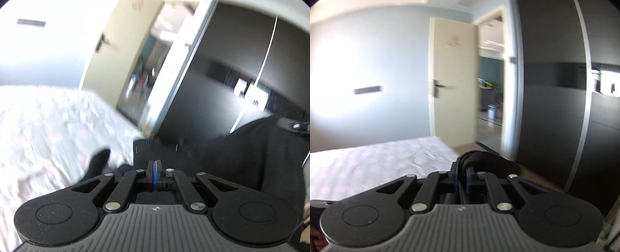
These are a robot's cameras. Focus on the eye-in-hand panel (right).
Question: Which one is closer to the lens, the dark wardrobe seen at [552, 97] or the cream door seen at [453, 78], in this image?
Answer: That's the dark wardrobe.

Question: Would you say the spot at [398, 94] lies more than 3.1ft from where the camera is?
Answer: Yes

Question: Need to know the nearer one: the spot at [378, 131] or the pale patterned sheet seen at [378, 159].
Answer: The closer one is the pale patterned sheet seen at [378, 159].

Question: Tell me: the spot at [498, 39] or the spot at [369, 116], which is nearer the camera?
Answer: The spot at [369, 116].

Question: Distance, the dark wardrobe seen at [552, 97] to the pale patterned sheet seen at [378, 159]?
Answer: ~5.6ft

Question: I'm checking: the spot at [396, 33] further than 4ft from the camera?
Answer: Yes

Question: Distance from the spot at [394, 28] to the cream door seen at [453, 78]?
Answer: I'd say 4.1ft.

